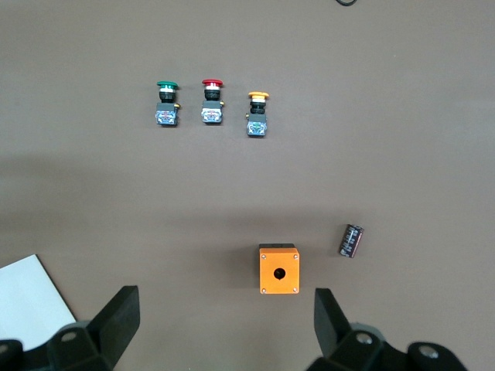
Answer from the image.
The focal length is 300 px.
[request] Measure the width of the orange box near (279, 258) from the image. Answer in a sentence.
[reply] The width of the orange box near (279, 258) is 0.071 metres.
[request] what is distance of the orange box near (279, 258) to the camera
Answer in a sentence.
[reply] The orange box near (279, 258) appears at a camera distance of 0.548 metres.
